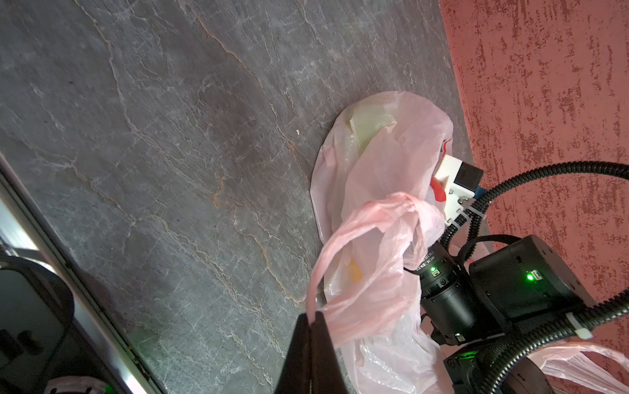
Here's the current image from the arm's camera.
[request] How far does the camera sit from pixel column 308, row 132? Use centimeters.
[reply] Somewhere near 27.8 centimeters.
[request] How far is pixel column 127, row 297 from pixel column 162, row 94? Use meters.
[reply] I get 0.153 meters.
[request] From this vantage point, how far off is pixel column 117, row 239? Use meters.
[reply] 0.167 meters or so.
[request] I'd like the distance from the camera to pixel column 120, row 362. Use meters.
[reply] Roughly 0.163 meters.
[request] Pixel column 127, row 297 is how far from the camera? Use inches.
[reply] The camera is 6.7 inches from pixel column 127, row 297.
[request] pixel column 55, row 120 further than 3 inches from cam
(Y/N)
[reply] Y
